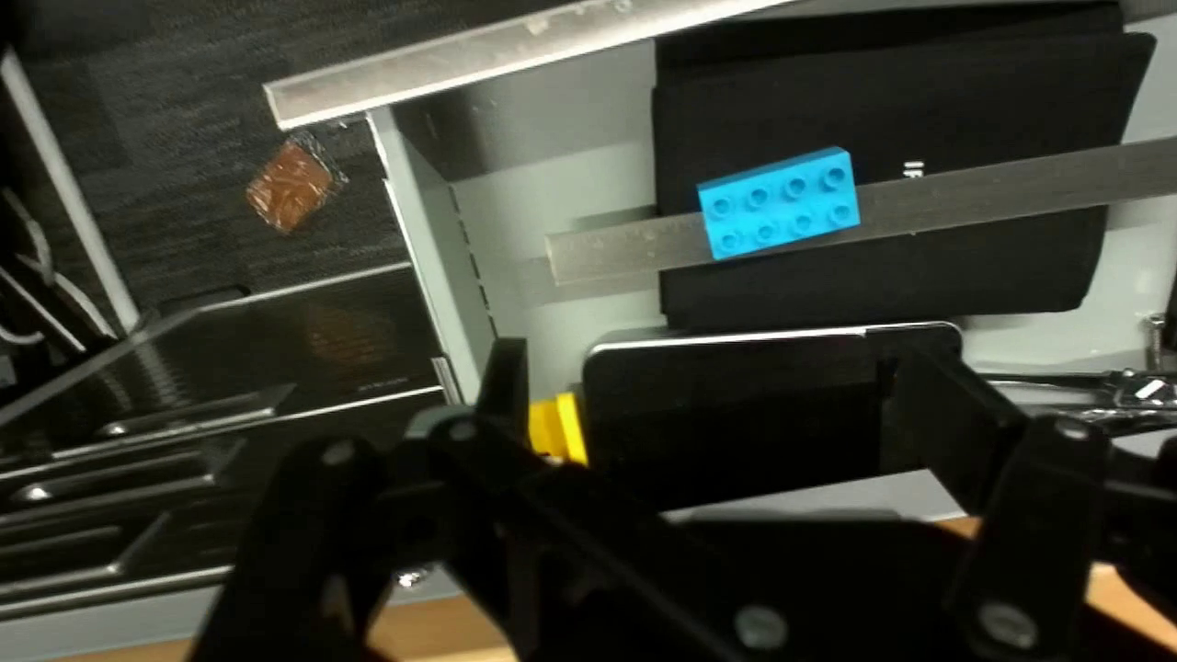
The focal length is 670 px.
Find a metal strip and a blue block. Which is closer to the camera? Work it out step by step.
Metal strip: pixel (554, 35), depth ~ 26.2 cm
Blue block: pixel (782, 203), depth ~ 29.8 cm
Compare the depths: 26.2 < 29.8
Closer: metal strip
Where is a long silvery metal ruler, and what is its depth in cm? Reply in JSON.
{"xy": [1077, 180], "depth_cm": 28.9}
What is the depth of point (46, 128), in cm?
114.7
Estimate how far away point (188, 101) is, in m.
1.126
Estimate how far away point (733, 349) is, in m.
0.360
